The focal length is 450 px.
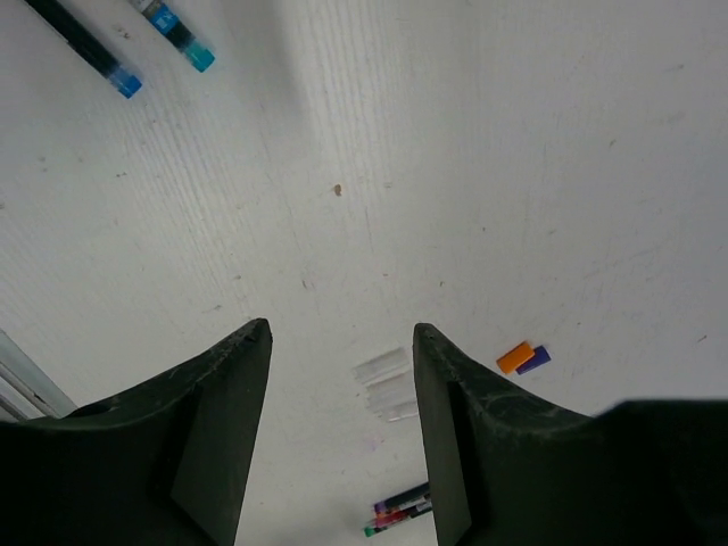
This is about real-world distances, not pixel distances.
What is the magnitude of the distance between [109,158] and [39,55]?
0.155 feet

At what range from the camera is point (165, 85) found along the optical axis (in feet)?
0.646

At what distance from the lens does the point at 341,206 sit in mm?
254

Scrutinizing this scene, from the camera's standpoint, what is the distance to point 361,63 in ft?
0.685

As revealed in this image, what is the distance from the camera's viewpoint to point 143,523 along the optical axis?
0.068m

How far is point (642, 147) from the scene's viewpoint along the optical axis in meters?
0.274

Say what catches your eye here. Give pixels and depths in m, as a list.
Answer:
- orange cap [515,357]: 0.373 m

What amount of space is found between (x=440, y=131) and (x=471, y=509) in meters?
0.205

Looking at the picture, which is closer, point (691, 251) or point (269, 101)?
point (269, 101)

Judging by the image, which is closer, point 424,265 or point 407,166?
point 407,166

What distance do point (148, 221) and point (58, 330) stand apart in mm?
96

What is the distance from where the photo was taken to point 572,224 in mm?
301

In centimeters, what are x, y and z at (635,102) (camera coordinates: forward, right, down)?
(25.3, 16.0, -10.0)

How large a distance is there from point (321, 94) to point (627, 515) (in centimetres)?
21.1

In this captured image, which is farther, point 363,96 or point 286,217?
point 286,217

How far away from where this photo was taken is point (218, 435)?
9.5 centimetres

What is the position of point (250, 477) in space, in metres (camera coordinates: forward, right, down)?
(0.407, -0.096, 0.183)

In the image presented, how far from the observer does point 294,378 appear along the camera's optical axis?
336 mm
